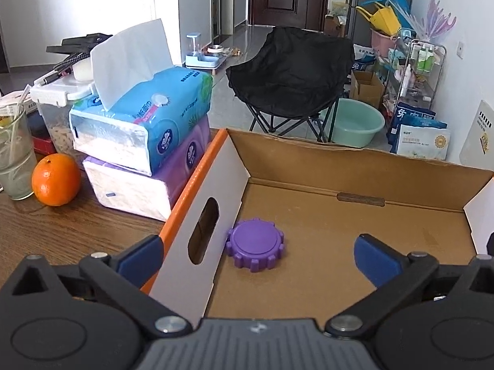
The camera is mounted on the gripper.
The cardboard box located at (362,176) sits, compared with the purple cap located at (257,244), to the right in the photo.
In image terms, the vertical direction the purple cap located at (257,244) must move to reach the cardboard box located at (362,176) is up.
